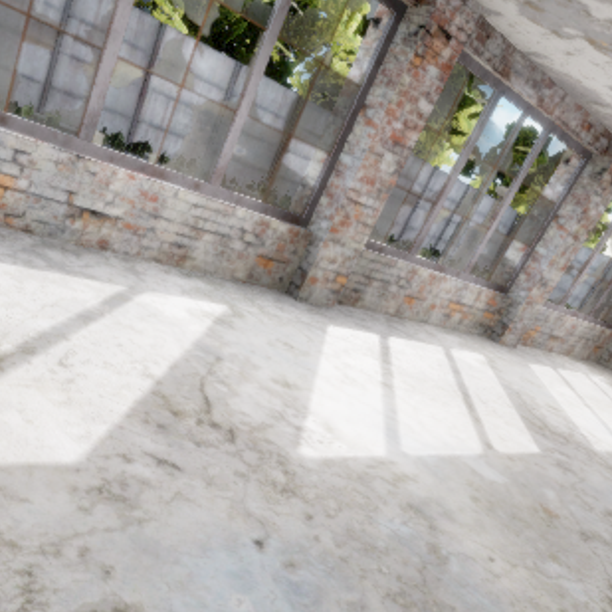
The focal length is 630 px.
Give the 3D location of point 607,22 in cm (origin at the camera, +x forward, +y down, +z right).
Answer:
(562, -213, 232)

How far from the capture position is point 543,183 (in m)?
41.7

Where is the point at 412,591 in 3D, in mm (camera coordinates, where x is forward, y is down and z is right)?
(2787, 1324, 491)

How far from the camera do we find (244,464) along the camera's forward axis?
10.4ft

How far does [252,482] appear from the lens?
3.05 m

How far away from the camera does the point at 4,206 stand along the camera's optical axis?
191 inches

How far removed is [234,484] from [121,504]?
67 cm

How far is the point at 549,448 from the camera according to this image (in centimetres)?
602

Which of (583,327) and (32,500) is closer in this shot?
(32,500)

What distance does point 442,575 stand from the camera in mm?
3034

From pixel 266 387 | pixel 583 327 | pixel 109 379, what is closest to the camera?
pixel 109 379

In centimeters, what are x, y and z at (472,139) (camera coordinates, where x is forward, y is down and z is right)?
(803, -184, 190)

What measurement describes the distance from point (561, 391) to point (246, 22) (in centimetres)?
2072

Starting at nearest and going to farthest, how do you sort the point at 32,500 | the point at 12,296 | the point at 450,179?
the point at 32,500
the point at 12,296
the point at 450,179

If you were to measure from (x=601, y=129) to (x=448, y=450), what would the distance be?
6.37 meters

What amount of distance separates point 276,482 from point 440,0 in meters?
4.97

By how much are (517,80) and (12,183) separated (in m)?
5.67

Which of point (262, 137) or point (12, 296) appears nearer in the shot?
point (12, 296)

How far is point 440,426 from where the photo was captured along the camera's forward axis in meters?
5.18

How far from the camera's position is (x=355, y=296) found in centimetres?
787

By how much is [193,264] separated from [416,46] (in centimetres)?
287

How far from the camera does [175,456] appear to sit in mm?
2949

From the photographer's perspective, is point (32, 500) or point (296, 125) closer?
point (32, 500)
